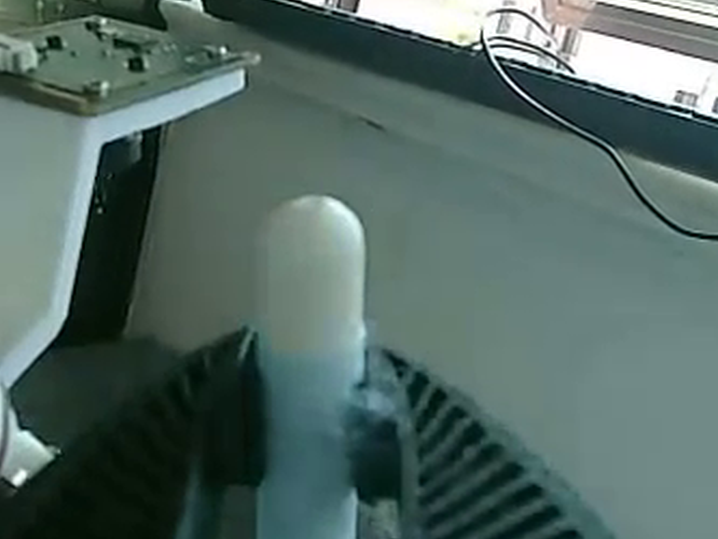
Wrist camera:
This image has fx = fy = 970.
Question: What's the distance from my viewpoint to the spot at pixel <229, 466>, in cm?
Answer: 11.5

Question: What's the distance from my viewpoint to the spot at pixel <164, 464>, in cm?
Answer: 10.3

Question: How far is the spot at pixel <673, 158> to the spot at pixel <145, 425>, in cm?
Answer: 36.9

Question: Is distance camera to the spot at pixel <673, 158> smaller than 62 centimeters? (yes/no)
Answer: Yes.

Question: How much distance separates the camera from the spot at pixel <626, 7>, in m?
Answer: 0.954

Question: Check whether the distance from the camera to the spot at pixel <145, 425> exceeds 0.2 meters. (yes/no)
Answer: No.

